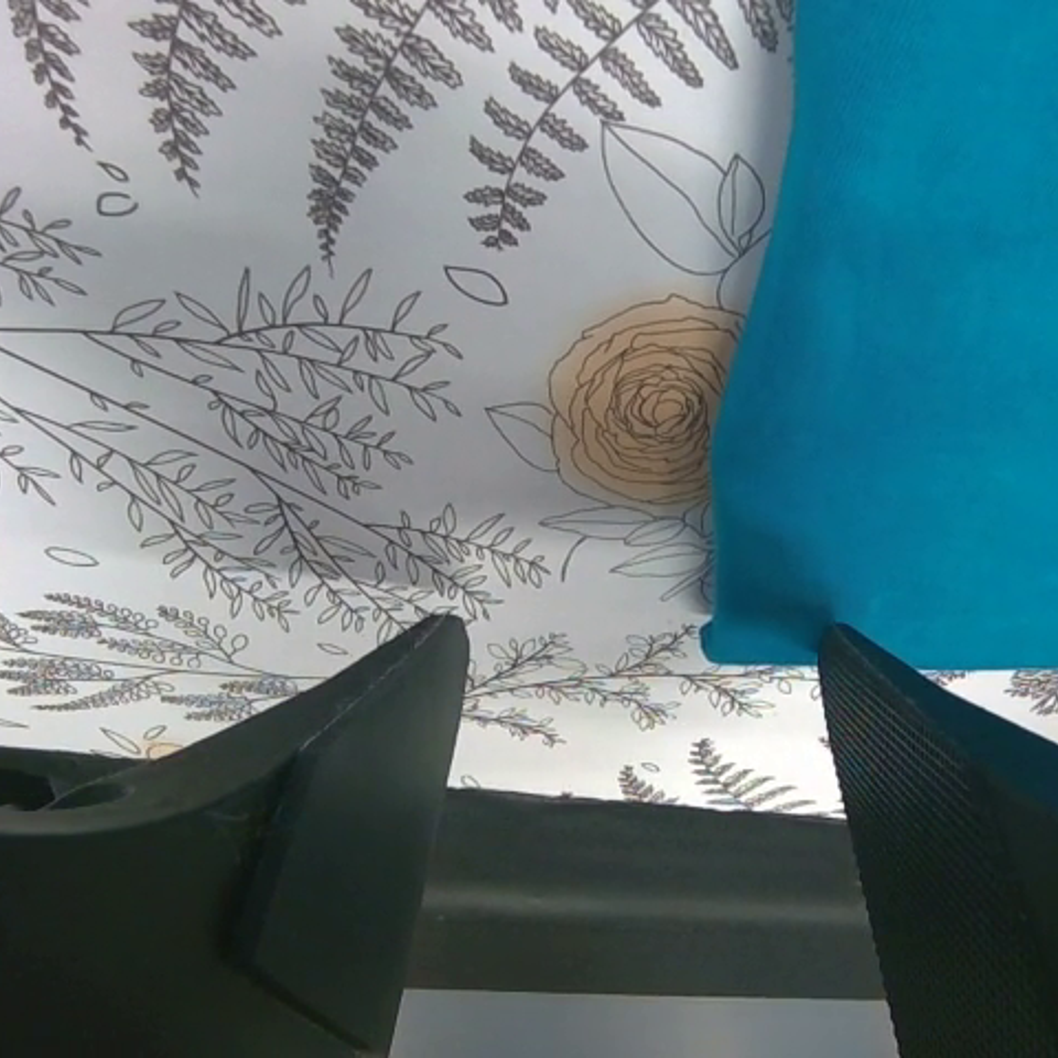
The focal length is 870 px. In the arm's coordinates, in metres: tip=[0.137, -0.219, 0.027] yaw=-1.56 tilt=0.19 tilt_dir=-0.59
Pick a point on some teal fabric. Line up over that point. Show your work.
Teal fabric: pixel (1043, 424)
Spot straight below the gripper: (625, 576)
Offset right in the picture ≈ 0.067 m
Offset up in the picture ≈ 0.033 m
Picture right, in the arm's axes = (cos(yaw), sin(yaw)) = (cos(-1.56), sin(-1.56)) = (0.011, -1.000)
Picture up, in the arm's axes = (-sin(yaw), cos(yaw)) = (1.000, 0.011)
Move = offset right × picture right + offset up × picture up = 0.067 × (0.011, -1.000) + 0.033 × (1.000, 0.011) = (0.034, -0.067) m
Target = tip + move = (0.137, -0.219) + (0.034, -0.067) = (0.171, -0.286) m
Distance to move = √(0.034² + (-0.067)²) = 0.075 m
Lined up to begin with (within 0.02 m)? 0.075 ≥ 0.02, so no
